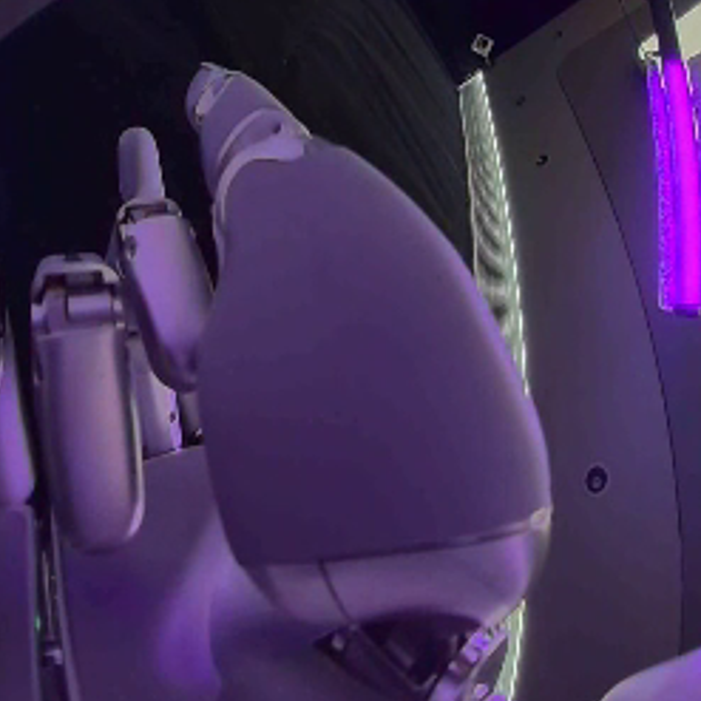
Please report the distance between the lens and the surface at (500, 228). 188.5 centimetres.
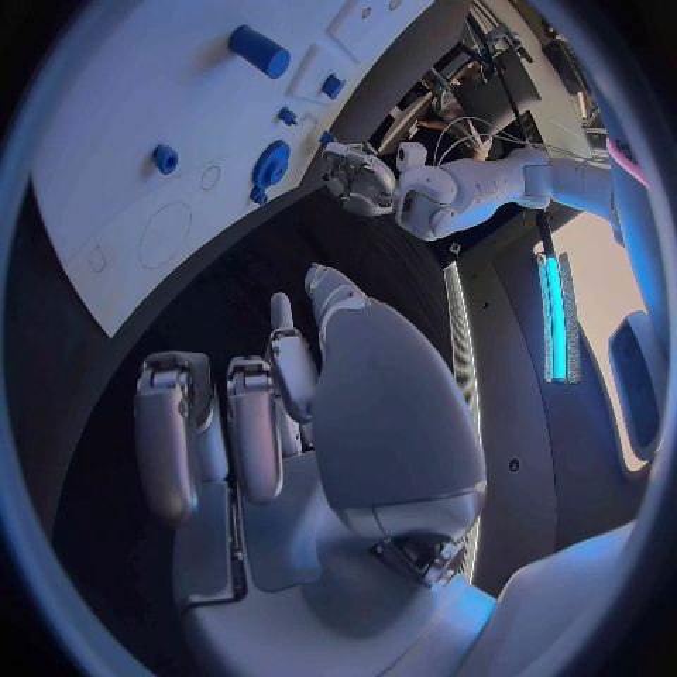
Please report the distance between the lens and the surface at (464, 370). 148.1 centimetres.
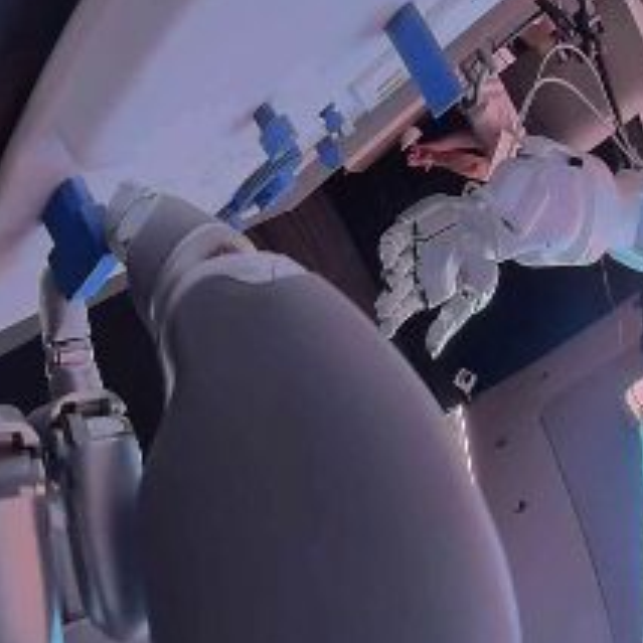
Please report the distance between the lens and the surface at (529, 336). 288.5 centimetres.
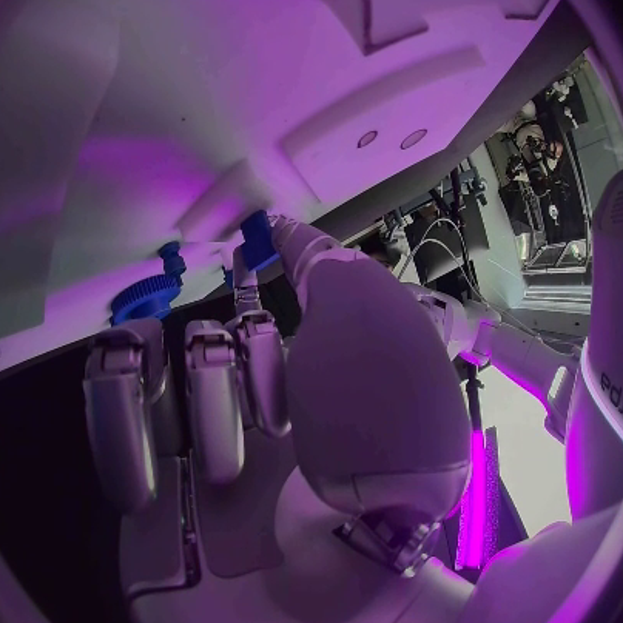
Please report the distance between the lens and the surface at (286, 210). 14.6 centimetres.
